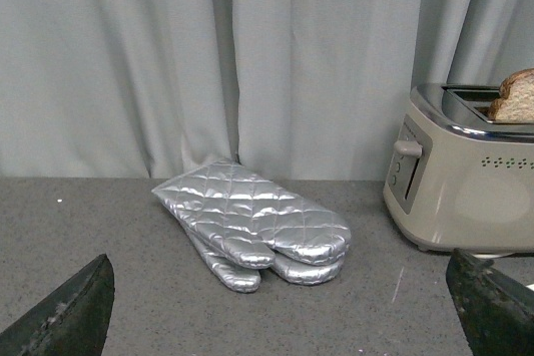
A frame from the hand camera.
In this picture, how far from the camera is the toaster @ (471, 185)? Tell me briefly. 461 mm from the camera.
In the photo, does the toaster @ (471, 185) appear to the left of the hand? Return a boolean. false
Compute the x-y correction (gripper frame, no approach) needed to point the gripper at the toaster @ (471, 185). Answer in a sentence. Shift 261 mm right and 160 mm down.
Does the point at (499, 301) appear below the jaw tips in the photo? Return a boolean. True.
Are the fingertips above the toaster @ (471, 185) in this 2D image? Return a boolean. False.
